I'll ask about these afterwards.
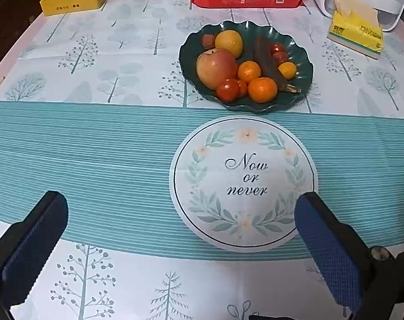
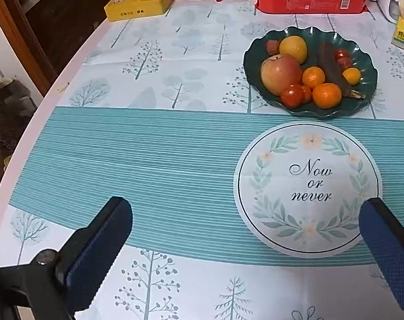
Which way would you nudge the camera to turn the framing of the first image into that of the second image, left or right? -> left
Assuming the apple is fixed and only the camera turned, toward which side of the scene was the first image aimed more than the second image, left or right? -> right
